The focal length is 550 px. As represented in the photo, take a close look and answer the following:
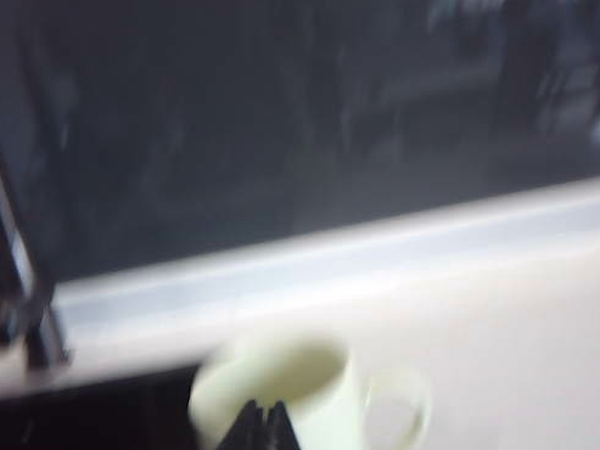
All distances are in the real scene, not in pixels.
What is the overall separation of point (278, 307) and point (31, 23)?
1.333ft

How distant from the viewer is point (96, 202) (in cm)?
65.0

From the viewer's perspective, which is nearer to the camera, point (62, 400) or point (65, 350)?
point (62, 400)

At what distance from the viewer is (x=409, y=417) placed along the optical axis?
15.63 inches

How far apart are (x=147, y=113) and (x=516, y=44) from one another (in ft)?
1.348

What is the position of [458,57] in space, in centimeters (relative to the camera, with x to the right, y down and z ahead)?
(17.3, -18.3, 59.5)

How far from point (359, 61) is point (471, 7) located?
130mm

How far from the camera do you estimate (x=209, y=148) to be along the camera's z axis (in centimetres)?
63.0

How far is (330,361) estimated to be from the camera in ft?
1.158

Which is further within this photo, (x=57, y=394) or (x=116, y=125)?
(x=116, y=125)

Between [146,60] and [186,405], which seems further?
[146,60]

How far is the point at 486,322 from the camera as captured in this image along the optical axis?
1.651ft

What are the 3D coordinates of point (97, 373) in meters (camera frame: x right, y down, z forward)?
(-0.202, 0.149, 0.568)

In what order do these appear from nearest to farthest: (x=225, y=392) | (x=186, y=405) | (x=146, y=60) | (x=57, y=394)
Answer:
(x=225, y=392), (x=186, y=405), (x=57, y=394), (x=146, y=60)

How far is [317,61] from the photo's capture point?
0.601 meters

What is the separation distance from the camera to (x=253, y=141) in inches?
24.66

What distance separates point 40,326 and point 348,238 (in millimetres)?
343

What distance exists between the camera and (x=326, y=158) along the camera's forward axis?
62.9 cm

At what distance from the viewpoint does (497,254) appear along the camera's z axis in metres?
0.625

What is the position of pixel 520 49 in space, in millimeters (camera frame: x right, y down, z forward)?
(239, -191, 590)

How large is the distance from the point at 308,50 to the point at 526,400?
406 mm

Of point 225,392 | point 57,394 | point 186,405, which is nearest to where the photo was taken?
point 225,392

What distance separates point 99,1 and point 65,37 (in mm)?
53
